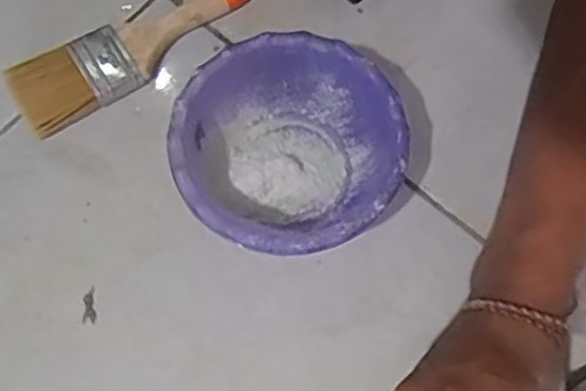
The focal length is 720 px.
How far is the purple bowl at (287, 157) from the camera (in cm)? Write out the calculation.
Opposite edges: (165, 143), (410, 143)
Physical size ≈ 14.2 cm
Size in the image = 410 - 165 = 245 px
Depth = focal length * physical size / size in the image = 720 * 14.2 / 245 = 41.7 cm
